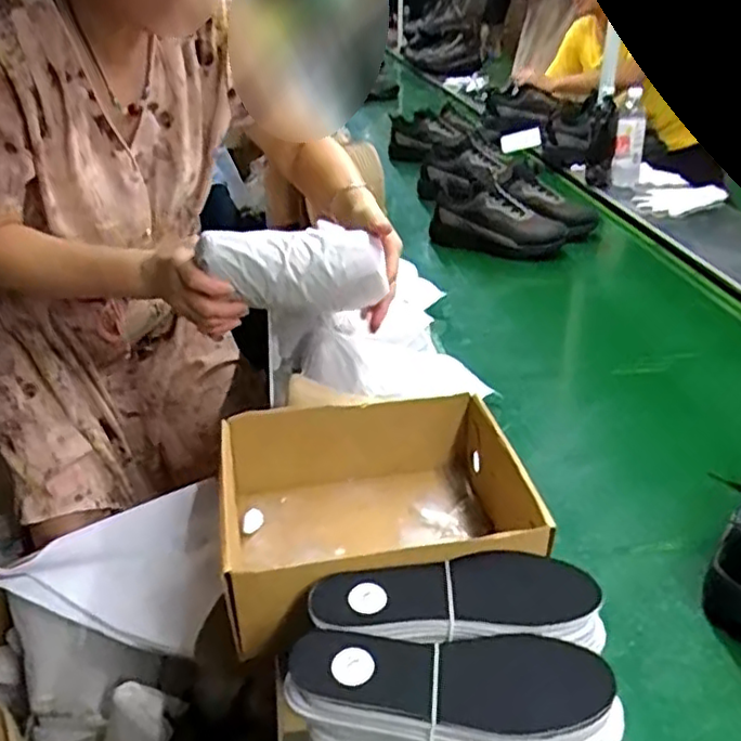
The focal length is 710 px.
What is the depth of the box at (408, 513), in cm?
67.4
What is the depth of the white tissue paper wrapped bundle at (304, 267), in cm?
78.2
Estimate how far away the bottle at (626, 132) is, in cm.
173.4
